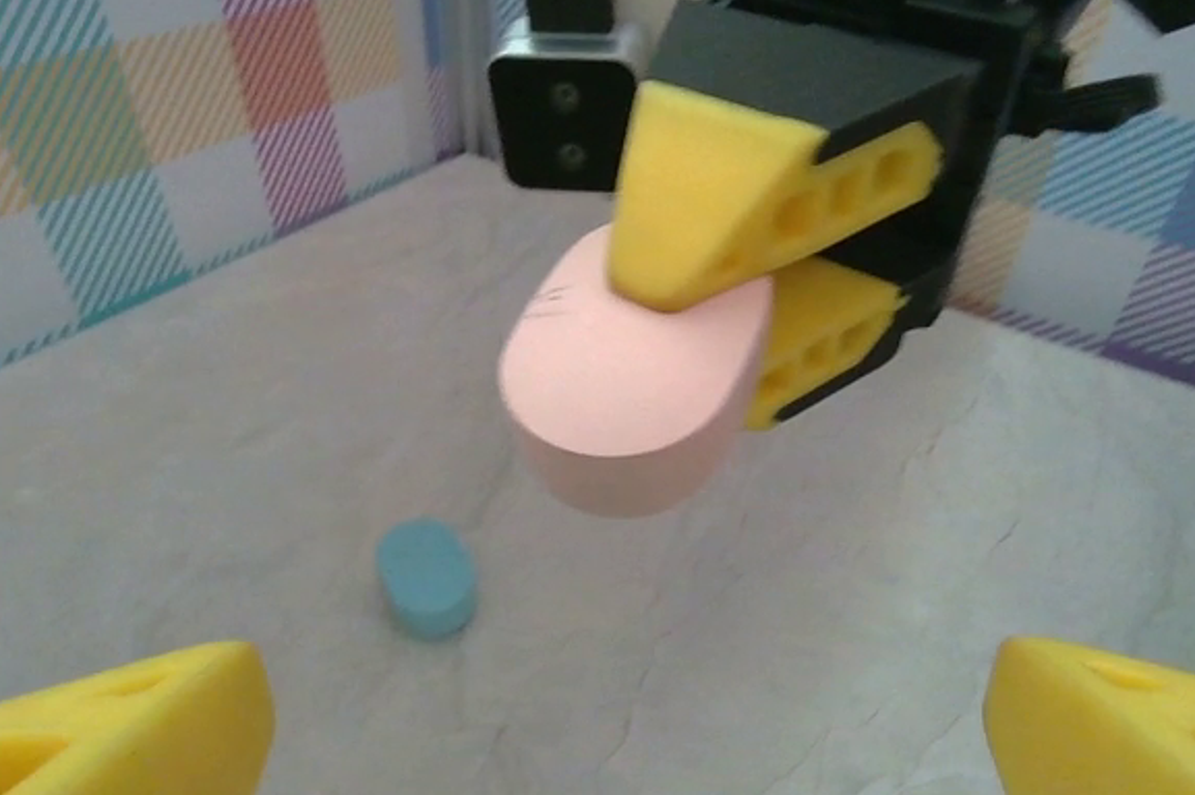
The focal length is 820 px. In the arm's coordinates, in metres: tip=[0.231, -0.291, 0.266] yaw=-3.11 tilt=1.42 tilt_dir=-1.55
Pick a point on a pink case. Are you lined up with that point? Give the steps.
Pink case: at (632, 388)
Spot straight below the gripper: below the picture
Error right in the picture: about 0.002 m
Error up in the picture: about 0.049 m
Picture right, in the arm's axes = (cos(yaw), sin(yaw)) = (cos(-3.11), sin(-3.11)) = (-1.000, -0.032)
Picture up, in the arm's axes = (-sin(yaw), cos(yaw)) = (0.032, -1.000)
Move = error right * picture right + error up * picture up = 0.002 * (-1.000, -0.032) + 0.049 * (0.032, -1.000) = (0.000, -0.049) m
New position = tip + move = (0.231, -0.291) + (0.000, -0.049) = (0.231, -0.340) m
Length of the move = sqrt(0.000^2 + (-0.049)^2) = 0.049 m
Lined up (within 0.02 m)? 0.049 >= 0.02, so no
